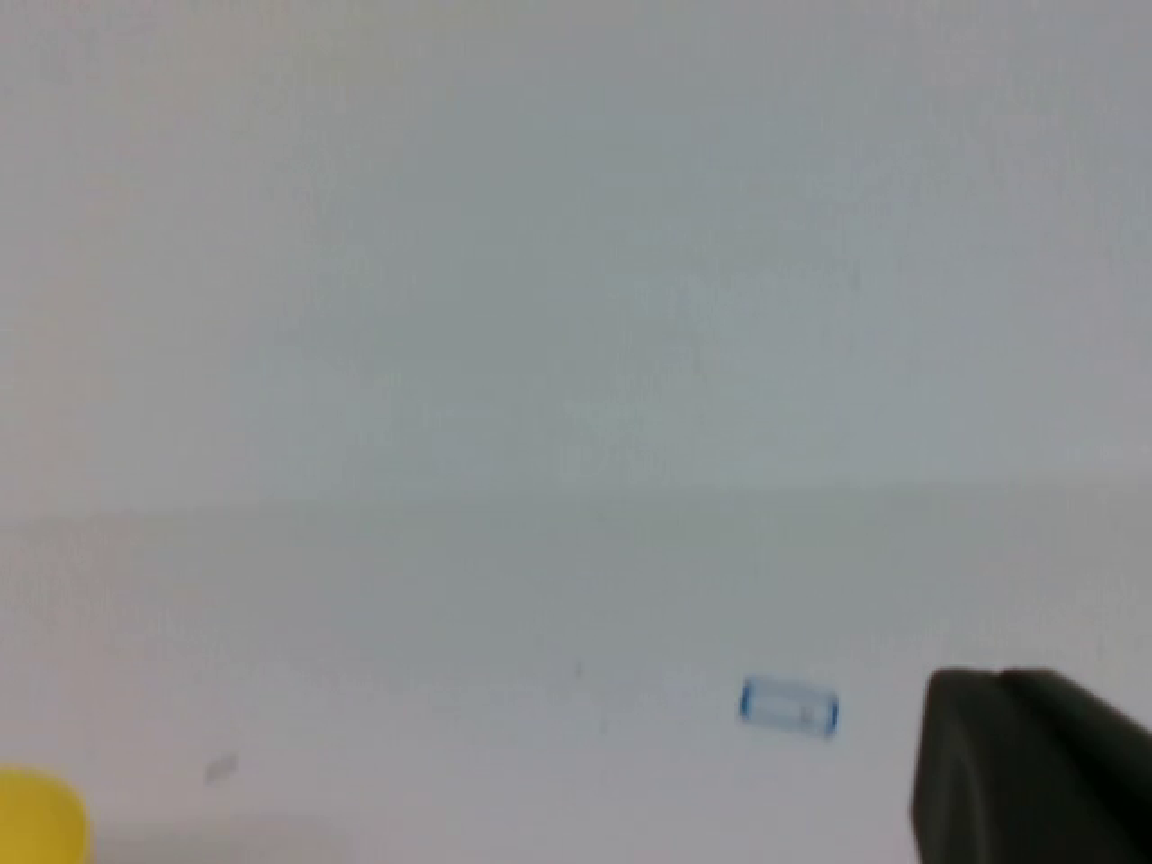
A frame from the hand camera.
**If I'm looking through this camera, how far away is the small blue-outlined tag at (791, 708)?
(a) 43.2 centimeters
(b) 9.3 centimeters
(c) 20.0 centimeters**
(a) 43.2 centimeters

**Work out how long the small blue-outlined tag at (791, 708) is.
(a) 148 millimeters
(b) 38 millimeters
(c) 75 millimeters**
(b) 38 millimeters

